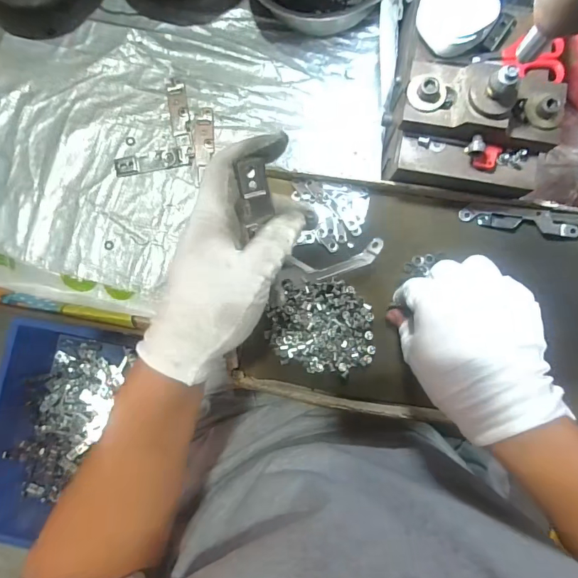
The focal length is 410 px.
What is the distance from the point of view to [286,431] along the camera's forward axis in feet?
1.33

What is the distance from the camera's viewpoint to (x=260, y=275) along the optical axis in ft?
0.80

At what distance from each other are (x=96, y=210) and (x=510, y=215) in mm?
407

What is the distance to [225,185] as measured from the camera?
0.25m

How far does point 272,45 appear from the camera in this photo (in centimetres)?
45.5

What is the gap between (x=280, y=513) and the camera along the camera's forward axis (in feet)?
1.00

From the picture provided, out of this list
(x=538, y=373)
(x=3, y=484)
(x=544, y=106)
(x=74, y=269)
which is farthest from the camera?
(x=3, y=484)

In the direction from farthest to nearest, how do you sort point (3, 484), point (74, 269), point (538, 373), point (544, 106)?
point (3, 484)
point (74, 269)
point (544, 106)
point (538, 373)

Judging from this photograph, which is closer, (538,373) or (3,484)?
(538,373)

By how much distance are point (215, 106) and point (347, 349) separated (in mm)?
299

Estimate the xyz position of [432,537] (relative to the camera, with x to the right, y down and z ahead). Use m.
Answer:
(0.087, 0.151, 0.256)

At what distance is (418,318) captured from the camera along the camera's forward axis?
28.7cm

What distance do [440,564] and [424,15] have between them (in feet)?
1.27

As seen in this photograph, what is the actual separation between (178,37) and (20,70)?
7.05 inches

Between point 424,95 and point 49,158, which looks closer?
point 424,95

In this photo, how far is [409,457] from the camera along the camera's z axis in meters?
0.34

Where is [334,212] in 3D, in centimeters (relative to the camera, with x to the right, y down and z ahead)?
(4.0, -6.7, 36.5)

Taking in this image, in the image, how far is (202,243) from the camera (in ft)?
0.79

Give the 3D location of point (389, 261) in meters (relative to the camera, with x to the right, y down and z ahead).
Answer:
(0.087, -0.024, 0.362)

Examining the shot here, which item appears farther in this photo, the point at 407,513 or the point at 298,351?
the point at 298,351

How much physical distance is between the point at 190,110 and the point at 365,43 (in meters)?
0.21

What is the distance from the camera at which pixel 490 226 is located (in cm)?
36.2

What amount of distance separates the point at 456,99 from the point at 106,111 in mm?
358
